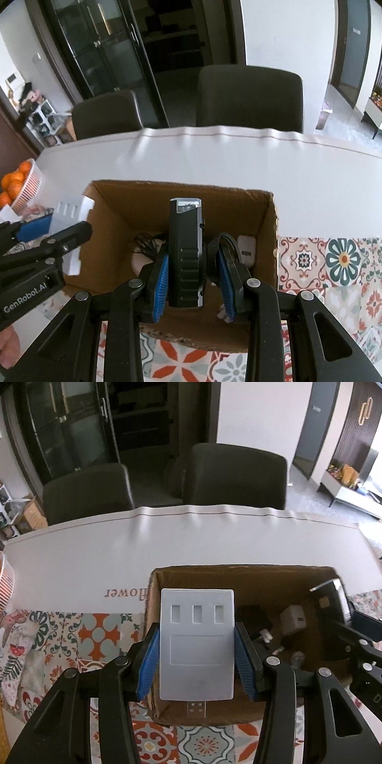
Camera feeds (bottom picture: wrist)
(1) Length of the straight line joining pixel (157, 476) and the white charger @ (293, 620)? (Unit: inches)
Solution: 84.5 in
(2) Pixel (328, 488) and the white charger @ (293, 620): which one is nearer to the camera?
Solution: The white charger @ (293, 620)
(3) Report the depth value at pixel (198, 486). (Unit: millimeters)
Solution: 584 mm
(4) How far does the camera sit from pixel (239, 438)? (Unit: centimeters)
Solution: 94.5 cm
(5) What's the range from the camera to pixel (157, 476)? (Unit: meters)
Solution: 1.914 m
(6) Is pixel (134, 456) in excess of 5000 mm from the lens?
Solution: No
